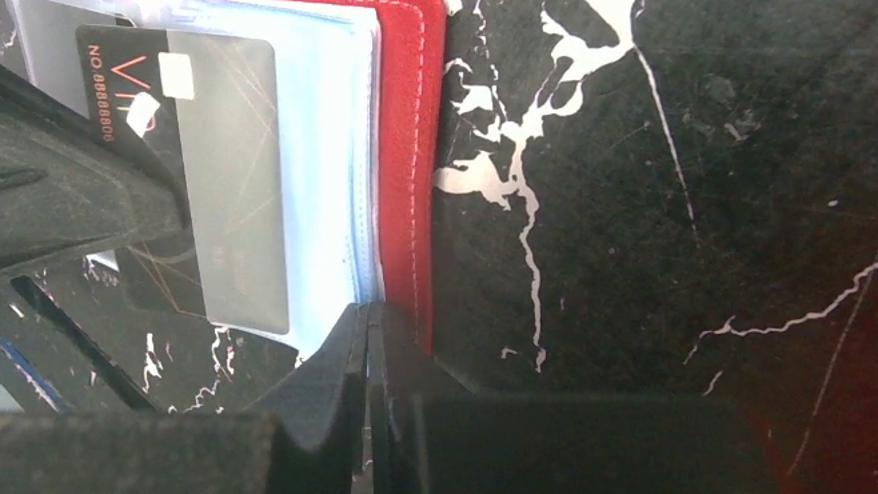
Relative to the end effector, the dark card @ (x=180, y=86) falls on the left.
Along the gripper's pointing direction, the small red stitched folding wallet @ (x=408, y=7) lies ahead of the fingertips by 2.8 cm.
The off-center distance of the small red stitched folding wallet @ (x=408, y=7) from the gripper centerline is 0.9 cm to the right.
